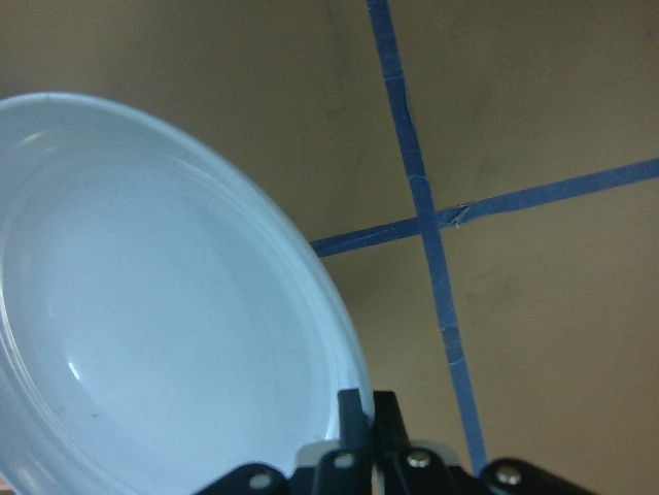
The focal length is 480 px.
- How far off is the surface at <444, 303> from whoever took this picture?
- Around 269mm.
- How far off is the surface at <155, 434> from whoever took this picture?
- Around 217mm.
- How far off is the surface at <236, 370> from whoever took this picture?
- Around 205mm.
